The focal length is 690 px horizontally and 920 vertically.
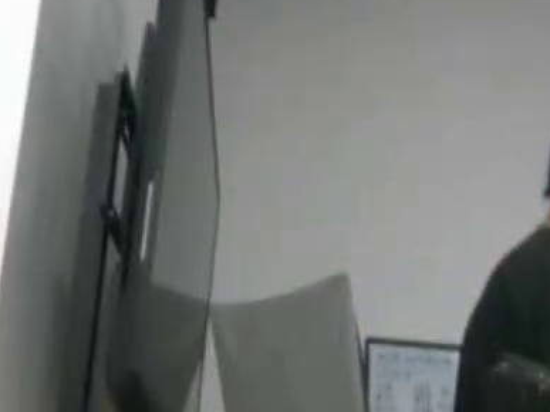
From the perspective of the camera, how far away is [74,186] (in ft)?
3.97

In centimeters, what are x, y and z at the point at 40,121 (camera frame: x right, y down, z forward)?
(-36.9, -10.2, 105.7)

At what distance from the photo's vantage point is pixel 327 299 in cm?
171.2

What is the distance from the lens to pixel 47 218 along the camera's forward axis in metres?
1.08

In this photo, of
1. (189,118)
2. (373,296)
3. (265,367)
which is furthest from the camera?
(373,296)

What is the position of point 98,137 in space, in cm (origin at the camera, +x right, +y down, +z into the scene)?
(-28.4, -8.4, 109.7)

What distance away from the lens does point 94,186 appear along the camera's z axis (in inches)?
42.62

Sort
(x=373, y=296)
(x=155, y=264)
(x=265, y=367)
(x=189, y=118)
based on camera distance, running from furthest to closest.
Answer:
(x=373, y=296) → (x=265, y=367) → (x=189, y=118) → (x=155, y=264)

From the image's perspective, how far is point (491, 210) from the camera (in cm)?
351.9

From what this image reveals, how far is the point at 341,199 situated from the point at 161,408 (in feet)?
8.12

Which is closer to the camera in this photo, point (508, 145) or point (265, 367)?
point (265, 367)

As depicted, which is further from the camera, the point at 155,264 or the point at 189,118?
the point at 189,118

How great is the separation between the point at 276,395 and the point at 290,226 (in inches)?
64.96

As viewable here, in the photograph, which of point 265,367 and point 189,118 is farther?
point 265,367

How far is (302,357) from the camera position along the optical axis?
5.805ft

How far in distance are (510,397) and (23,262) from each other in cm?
97.6

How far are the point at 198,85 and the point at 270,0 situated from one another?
2.63 meters

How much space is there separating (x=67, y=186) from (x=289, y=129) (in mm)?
2485

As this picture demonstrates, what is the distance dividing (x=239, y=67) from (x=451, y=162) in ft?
3.63

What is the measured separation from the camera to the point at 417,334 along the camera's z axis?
3326mm

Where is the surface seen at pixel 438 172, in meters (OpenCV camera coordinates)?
(0.769, -0.108, 3.567)

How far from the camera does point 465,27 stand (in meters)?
3.80

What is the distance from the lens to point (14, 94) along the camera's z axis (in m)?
1.01
